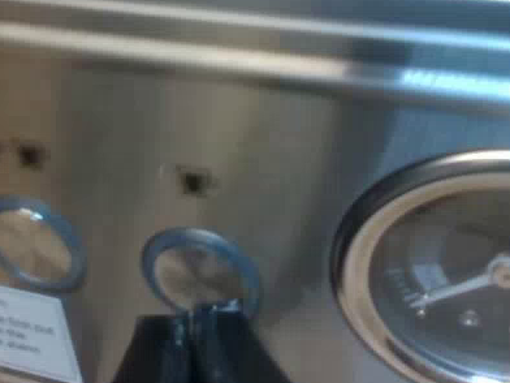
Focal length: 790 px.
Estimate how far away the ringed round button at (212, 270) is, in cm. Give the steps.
Physical size ≈ 1.9 cm
Edge pixels: (142, 264), (257, 275)
Size in pixels = √((257 − 142)² + (275 − 264)²) = 116 px
Depth = focal length × physical size ÷ size in pixels = 790 × 1.9 ÷ 116 = 12.9 cm
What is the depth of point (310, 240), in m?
0.113
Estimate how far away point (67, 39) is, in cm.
10.6
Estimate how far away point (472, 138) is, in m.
0.095
